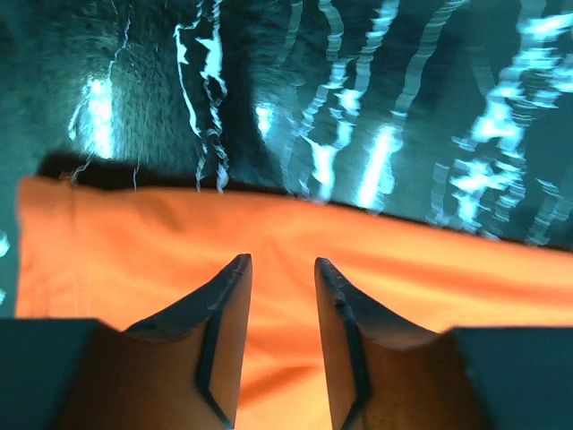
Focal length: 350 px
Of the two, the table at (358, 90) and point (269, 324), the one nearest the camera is the table at (358, 90).
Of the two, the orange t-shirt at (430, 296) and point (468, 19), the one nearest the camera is point (468, 19).
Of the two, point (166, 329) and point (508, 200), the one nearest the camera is point (166, 329).
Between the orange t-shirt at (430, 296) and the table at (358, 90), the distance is 5 inches.
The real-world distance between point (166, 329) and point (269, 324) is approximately 6 inches.
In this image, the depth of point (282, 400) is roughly 9 inches.
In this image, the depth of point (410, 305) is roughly 9 inches.
